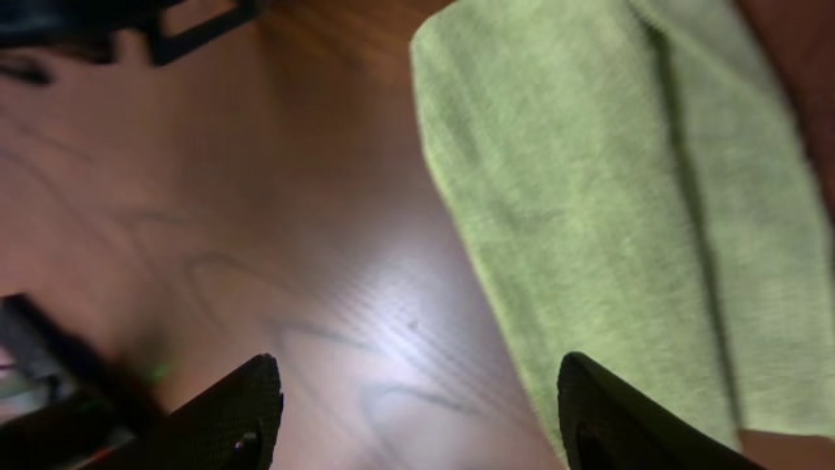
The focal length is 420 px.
### What left-right shift would put the TCP in line with the cloth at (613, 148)? In cm, please. Leave out the unit. Count right as positive.
11.6

### In the approach direction, what's the distance between the fingertips and the cloth? In cm, please. Leave out the unit.
17.5

### Seen from my wrist camera, is the cloth above or below my line, and how far? In cm, please. Leave out the unit. Positive means up.
1.4

